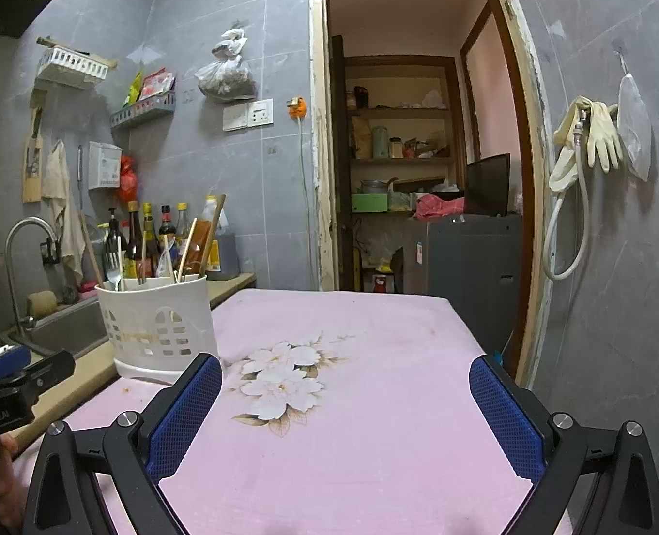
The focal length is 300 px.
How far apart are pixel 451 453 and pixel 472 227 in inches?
44.19

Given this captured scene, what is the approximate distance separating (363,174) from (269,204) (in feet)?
4.445

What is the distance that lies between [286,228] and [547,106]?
0.950m

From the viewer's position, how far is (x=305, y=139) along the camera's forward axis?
2.707ft

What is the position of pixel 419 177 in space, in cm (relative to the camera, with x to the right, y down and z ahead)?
(64.2, -65.0, 201.5)

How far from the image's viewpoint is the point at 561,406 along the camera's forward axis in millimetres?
724

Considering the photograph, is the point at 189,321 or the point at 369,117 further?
the point at 369,117

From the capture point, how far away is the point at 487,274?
1177 mm

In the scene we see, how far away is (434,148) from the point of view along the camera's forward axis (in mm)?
1951

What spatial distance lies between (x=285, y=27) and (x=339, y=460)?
3.654 feet

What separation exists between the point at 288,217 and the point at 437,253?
64.3 cm

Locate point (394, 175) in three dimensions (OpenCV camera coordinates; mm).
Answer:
(465, -664, 2034)

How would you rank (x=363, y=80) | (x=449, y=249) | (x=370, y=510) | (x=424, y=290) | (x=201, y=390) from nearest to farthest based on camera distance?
(x=201, y=390) → (x=370, y=510) → (x=449, y=249) → (x=424, y=290) → (x=363, y=80)

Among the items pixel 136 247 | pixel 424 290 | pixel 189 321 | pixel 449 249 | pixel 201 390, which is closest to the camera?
pixel 201 390

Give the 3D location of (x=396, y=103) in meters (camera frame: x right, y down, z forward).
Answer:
(0.494, -1.237, 1.954)

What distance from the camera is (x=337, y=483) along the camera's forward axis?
0.592ft

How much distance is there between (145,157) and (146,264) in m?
0.443

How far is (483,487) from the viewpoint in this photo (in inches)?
6.00

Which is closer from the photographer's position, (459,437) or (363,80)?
(459,437)

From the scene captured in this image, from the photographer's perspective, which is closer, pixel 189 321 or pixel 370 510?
pixel 370 510

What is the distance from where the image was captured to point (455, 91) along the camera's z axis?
173.4 centimetres

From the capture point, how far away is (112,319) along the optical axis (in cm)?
30.7

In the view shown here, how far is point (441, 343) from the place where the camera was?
0.391 meters
